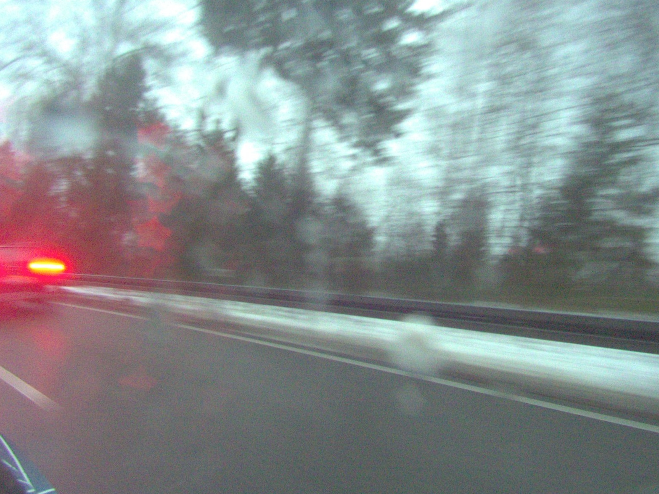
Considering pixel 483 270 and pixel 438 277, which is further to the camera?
pixel 438 277

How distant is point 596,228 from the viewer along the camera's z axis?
23.8 m

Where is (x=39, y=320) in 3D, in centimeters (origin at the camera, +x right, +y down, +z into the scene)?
(-631, 155, 938)

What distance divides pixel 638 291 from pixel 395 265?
5.12m

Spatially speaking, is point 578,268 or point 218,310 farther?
point 218,310

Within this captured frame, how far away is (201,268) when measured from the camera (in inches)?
650

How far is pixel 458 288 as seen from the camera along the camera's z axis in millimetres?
8457

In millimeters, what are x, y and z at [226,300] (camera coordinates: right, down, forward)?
(-1979, 1009, 8159)

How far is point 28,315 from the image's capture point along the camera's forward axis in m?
8.06

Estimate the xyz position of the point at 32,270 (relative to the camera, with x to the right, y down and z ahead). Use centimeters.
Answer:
(-559, 43, 812)

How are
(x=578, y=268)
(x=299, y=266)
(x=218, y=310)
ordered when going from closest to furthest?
(x=578, y=268), (x=218, y=310), (x=299, y=266)

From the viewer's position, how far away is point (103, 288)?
11693mm

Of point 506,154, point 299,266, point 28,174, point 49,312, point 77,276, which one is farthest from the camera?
point 28,174

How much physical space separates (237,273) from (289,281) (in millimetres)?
2211

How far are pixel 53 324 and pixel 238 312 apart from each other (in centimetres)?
393

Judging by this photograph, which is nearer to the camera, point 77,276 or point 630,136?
point 630,136

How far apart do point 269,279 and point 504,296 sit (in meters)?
6.52

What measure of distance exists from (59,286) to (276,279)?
18.2 ft

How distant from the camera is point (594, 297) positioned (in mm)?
7555

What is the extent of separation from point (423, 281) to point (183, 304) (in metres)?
6.18

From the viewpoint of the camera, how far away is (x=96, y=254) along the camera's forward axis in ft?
72.1

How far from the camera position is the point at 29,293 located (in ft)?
26.6

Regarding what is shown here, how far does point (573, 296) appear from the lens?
742cm
